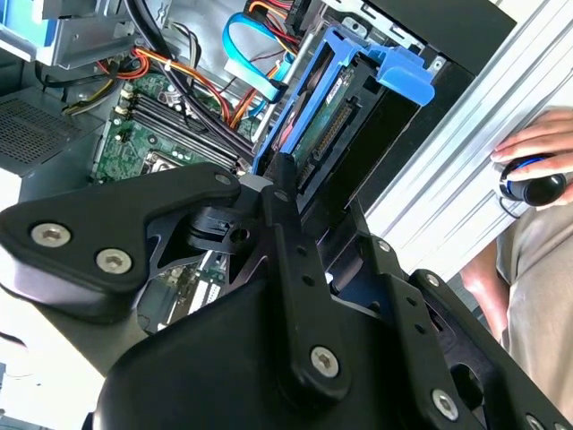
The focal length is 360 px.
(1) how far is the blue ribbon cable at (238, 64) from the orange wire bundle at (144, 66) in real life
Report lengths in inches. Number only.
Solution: 7.3
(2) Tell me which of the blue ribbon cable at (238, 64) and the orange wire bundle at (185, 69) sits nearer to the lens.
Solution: blue ribbon cable
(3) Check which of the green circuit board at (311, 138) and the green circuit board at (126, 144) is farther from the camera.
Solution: green circuit board at (126, 144)
